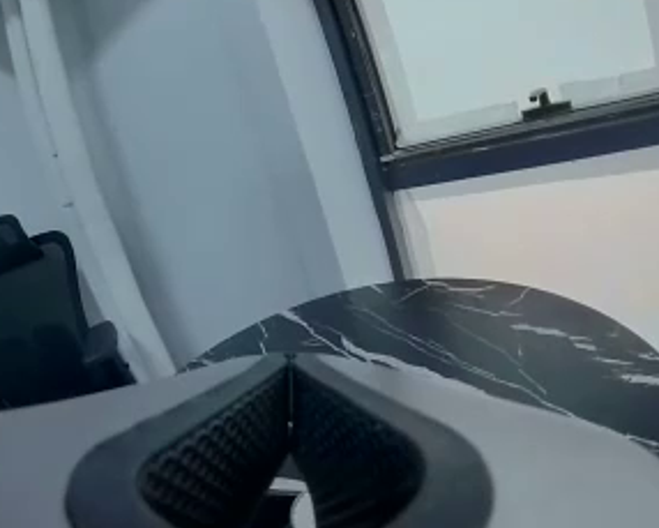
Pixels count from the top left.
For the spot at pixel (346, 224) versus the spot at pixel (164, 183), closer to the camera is the spot at pixel (346, 224).
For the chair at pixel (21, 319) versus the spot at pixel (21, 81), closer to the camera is the spot at pixel (21, 81).
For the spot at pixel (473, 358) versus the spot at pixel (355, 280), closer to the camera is the spot at pixel (473, 358).
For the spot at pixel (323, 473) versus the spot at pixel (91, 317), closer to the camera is the spot at pixel (323, 473).
